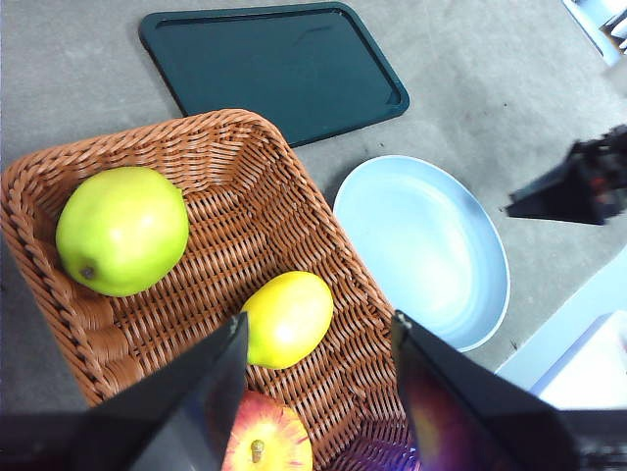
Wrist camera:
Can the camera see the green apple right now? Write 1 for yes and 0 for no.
1
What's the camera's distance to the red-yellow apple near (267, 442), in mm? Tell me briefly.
239 mm from the camera.
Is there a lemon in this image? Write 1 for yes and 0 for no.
1
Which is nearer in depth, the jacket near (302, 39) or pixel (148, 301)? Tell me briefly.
No jacket in view, so I can't say.
